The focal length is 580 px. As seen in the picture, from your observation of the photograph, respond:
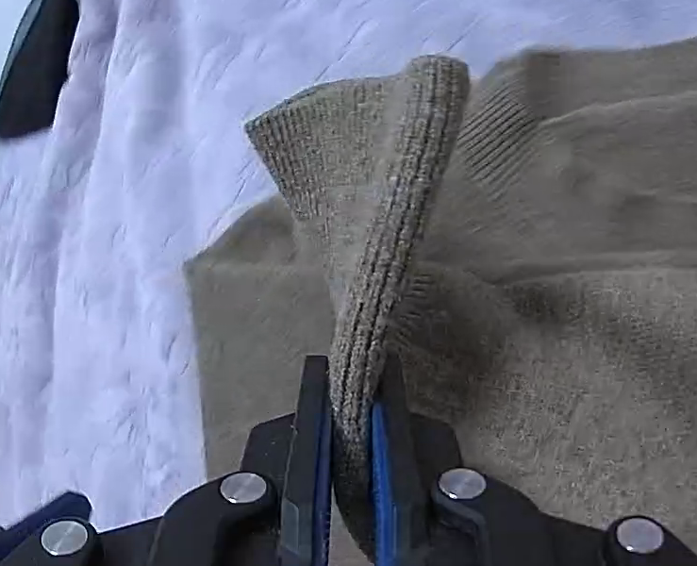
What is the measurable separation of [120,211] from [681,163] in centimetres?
30.4

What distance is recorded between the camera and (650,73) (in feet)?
0.524

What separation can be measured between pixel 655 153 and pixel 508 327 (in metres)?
0.069

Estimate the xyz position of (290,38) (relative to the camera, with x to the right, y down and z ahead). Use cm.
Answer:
(-3.0, -12.6, 28.2)

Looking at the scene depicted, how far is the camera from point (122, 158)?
349 millimetres

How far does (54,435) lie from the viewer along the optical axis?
1.132 ft

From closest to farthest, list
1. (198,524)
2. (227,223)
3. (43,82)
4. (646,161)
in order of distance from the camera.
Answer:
(198,524)
(646,161)
(227,223)
(43,82)

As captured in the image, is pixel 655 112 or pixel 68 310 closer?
pixel 655 112

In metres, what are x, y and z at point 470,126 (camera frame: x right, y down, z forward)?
(0.039, -0.050, 0.180)

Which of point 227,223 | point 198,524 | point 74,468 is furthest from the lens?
point 74,468

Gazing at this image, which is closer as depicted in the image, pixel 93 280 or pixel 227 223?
pixel 227 223

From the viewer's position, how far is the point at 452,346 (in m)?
0.160

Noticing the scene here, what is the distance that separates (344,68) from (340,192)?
11.5 centimetres

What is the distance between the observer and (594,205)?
159 mm

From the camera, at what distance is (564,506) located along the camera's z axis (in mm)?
138

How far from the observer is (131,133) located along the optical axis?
13.73 inches

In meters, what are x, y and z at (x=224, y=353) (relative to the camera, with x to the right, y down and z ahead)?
(-0.052, 0.030, 0.244)

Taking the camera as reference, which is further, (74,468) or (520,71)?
(74,468)

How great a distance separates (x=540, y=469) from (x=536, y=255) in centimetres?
6.1

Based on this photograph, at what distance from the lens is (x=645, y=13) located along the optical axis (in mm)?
167

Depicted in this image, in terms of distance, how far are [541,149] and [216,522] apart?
145mm

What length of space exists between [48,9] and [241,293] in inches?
18.15

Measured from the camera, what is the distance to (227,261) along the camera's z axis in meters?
0.254
